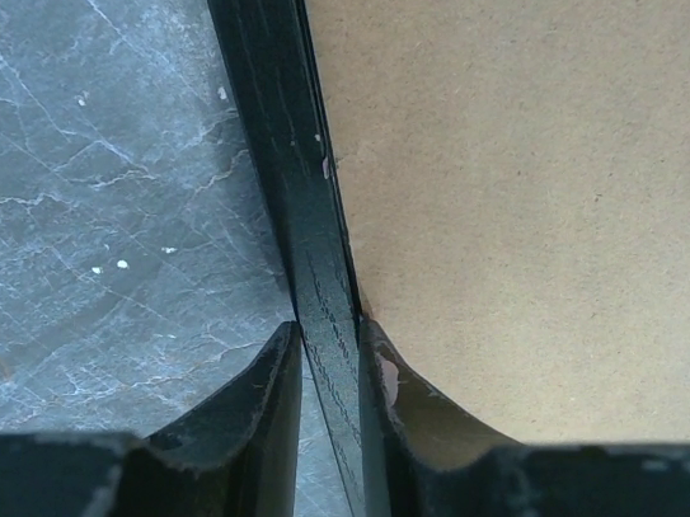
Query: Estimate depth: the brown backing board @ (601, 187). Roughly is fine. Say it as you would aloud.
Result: One hundred twenty-seven millimetres
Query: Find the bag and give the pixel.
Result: No bag in this image
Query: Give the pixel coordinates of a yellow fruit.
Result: Not in view
